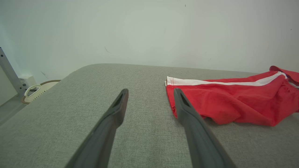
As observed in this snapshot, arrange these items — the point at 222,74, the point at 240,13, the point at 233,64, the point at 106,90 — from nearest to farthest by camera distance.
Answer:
the point at 106,90 → the point at 222,74 → the point at 240,13 → the point at 233,64

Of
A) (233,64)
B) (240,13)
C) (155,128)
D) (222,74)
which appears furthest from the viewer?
(233,64)

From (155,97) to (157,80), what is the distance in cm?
8.7

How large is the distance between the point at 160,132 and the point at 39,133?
21.4 cm

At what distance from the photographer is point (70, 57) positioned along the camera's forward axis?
63.3 cm

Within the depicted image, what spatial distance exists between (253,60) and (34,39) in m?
1.200

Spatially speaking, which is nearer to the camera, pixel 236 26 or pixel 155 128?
pixel 155 128

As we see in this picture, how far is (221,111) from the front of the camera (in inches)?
7.55

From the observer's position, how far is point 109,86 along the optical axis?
0.308 m

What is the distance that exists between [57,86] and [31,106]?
0.276 ft

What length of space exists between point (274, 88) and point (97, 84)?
0.414 m

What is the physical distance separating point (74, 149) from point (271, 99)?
358mm

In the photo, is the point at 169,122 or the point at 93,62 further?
the point at 93,62

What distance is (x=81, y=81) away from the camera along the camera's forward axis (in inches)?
13.21

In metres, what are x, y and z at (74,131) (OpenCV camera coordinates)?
(-0.129, 0.089, 0.195)

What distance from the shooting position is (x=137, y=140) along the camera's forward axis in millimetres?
183

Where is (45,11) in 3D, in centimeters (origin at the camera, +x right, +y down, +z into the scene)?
(-51.2, -35.0, 53.5)

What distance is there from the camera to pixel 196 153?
0.061 metres

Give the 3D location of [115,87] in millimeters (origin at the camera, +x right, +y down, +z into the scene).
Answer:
(-88, 17, 303)

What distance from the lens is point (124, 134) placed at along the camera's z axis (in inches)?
7.48

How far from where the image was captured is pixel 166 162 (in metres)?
0.159

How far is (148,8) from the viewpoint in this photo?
50.5 centimetres

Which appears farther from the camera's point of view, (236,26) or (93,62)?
(93,62)
